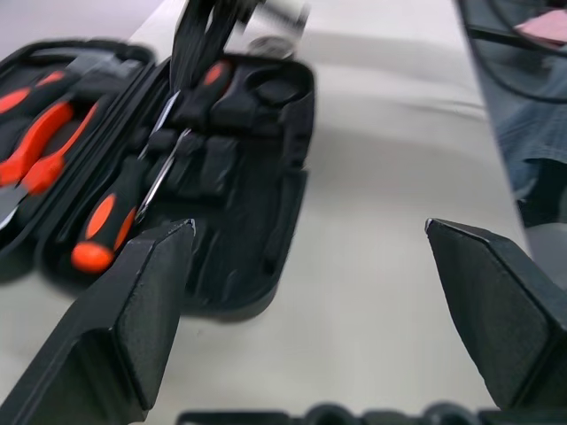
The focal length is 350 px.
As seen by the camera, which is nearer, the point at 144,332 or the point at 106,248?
the point at 144,332

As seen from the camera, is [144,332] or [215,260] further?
[215,260]

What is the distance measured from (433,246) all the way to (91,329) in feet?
0.288

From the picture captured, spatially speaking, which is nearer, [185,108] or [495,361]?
[495,361]

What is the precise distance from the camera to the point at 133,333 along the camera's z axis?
6.3 centimetres

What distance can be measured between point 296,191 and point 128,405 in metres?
0.164

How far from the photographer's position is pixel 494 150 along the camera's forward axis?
0.912 feet

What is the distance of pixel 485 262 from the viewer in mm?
76

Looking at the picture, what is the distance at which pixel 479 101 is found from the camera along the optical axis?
1.035ft

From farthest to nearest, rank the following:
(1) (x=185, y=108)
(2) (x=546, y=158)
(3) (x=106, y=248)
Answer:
(2) (x=546, y=158) > (1) (x=185, y=108) > (3) (x=106, y=248)

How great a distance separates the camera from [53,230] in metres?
0.193

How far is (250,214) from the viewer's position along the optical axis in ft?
0.754

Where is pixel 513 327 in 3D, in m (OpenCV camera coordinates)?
(0.044, 0.022, 0.066)

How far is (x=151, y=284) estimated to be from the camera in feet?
0.231

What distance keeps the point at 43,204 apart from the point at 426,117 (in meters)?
0.289

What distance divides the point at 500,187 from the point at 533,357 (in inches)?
8.95

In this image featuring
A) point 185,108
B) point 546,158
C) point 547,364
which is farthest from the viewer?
point 546,158

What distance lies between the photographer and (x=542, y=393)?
61 mm

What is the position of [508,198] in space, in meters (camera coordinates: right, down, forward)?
(0.160, -0.011, 0.247)

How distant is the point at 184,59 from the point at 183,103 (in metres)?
0.035

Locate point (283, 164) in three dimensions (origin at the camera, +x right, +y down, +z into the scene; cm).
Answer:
(0.0, -3.3, 23.5)

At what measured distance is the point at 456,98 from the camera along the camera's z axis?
31.6 cm

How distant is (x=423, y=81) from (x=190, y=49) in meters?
0.213
